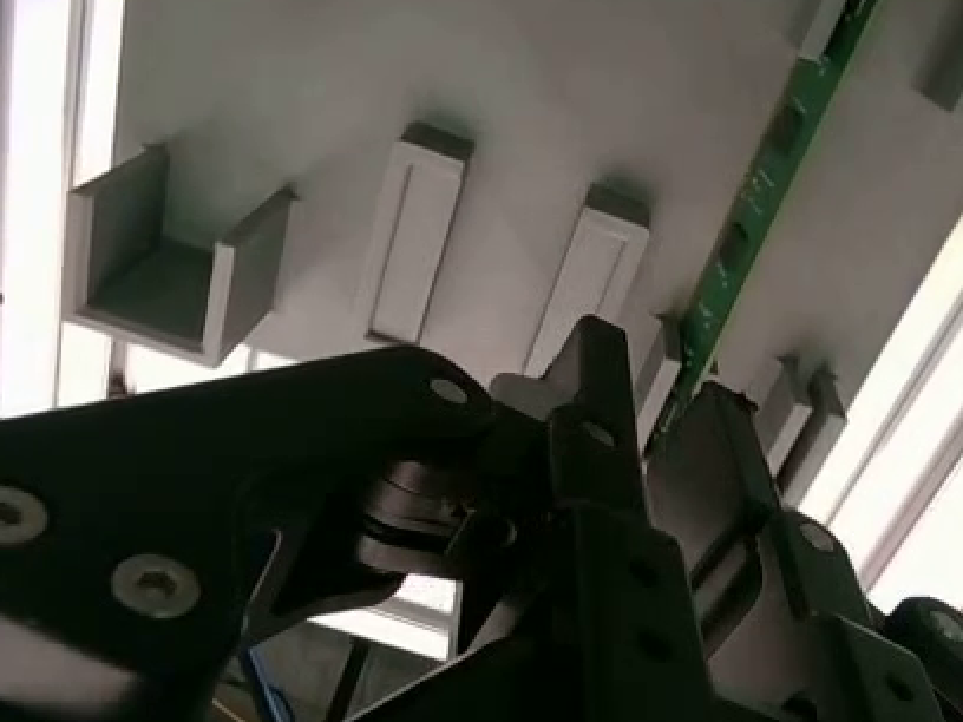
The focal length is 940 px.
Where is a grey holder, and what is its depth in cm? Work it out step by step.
Location: (147, 289)
Edges: (66, 221), (274, 282)
Span in pixels = √((274 − 66)² + (282 − 221)²) = 217 px
Real span ≈ 4.9 cm
Distance from the camera = focal length × real span ÷ span in pixels = 940 × 4.9 ÷ 217 = 21.2 cm
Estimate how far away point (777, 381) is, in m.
0.256
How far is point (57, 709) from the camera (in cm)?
6.7
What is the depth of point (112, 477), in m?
0.079
